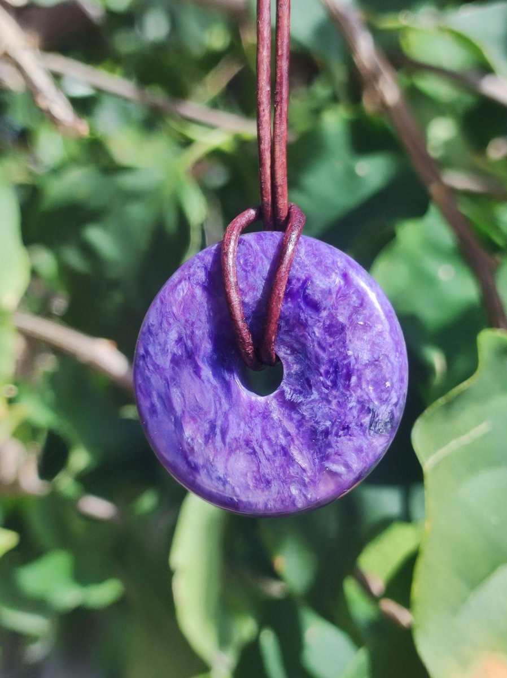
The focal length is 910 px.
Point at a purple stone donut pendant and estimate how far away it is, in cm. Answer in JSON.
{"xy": [309, 396], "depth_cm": 12.8}
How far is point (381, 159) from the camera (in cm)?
17.2
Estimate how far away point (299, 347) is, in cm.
12.9
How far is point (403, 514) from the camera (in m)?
0.165
